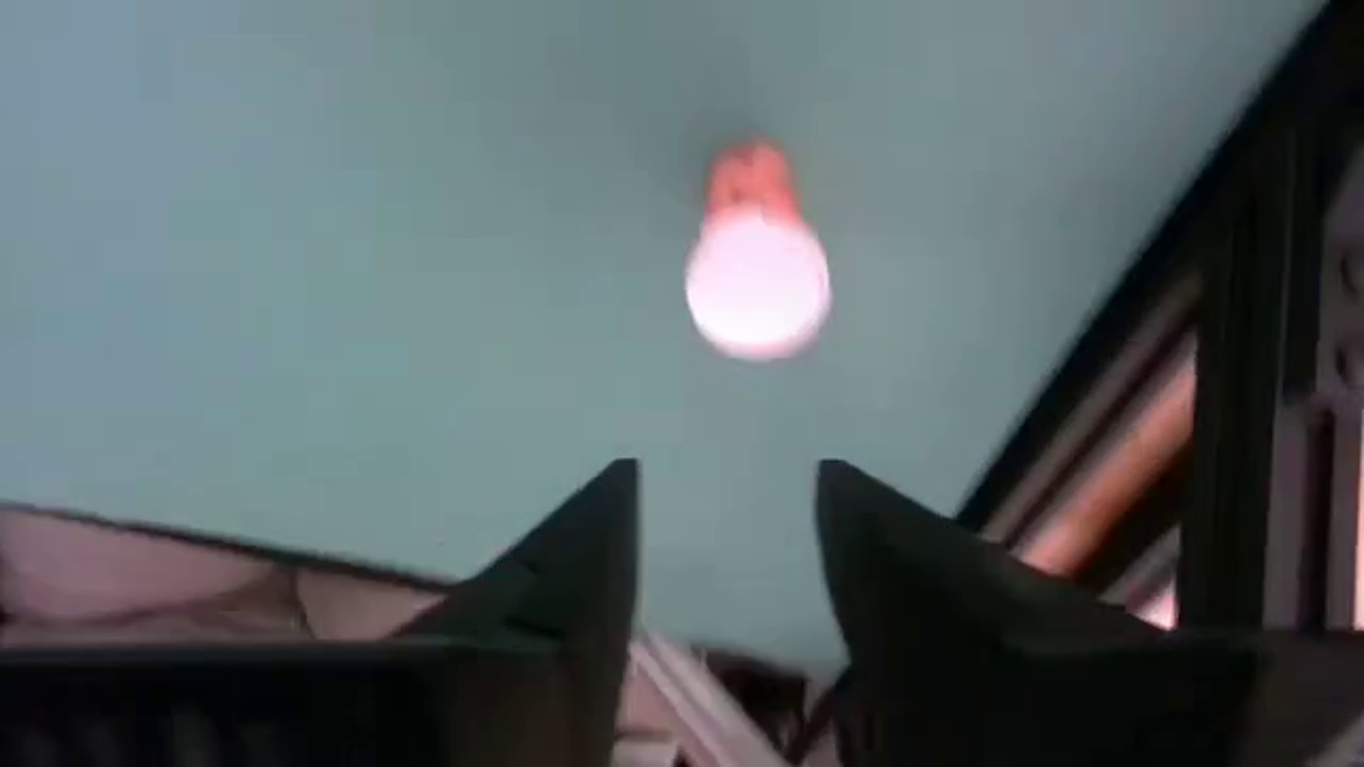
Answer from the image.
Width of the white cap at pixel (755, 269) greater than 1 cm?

yes

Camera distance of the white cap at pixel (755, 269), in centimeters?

12.3

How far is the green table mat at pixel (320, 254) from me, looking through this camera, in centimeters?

19.0

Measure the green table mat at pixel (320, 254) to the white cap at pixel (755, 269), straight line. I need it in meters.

0.131

